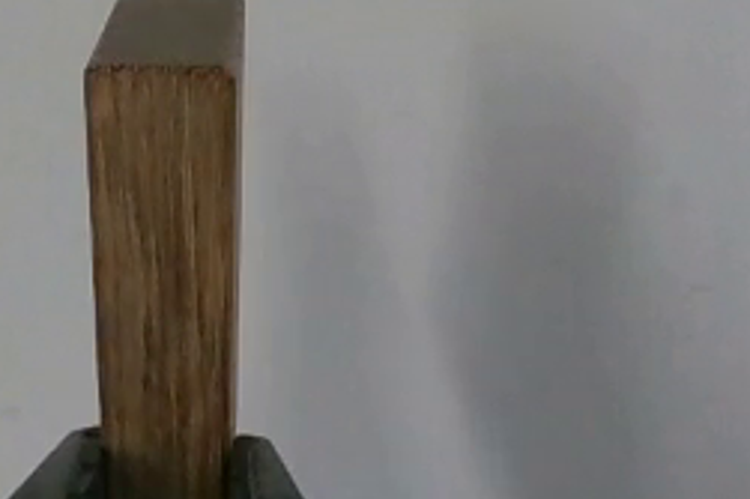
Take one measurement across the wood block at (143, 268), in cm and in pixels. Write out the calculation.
Actual size: about 1.5 cm
Edges: (93, 267), (236, 270)
Apparent size = sqrt((236 - 93)^2 + (270 - 267)^2) = 143 px
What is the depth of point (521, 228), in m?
0.22
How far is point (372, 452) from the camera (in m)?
0.25
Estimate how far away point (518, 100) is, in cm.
21.5
